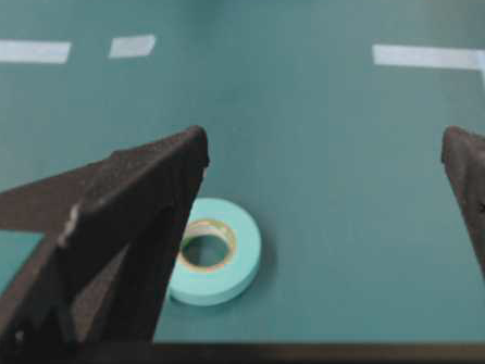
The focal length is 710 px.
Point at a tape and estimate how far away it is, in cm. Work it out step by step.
Location: (198, 286)
Edges: (204, 305), (235, 204)
Span in pixels = sqrt((235 - 204)**2 + (305 - 204)**2) = 106 px
Physical span ~ 5.3 cm
Distance from the camera = focal length * physical span / span in pixels = 710 * 5.3 / 106 = 35.5 cm
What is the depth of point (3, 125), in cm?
40.1
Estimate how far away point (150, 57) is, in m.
0.45
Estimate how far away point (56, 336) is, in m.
0.09
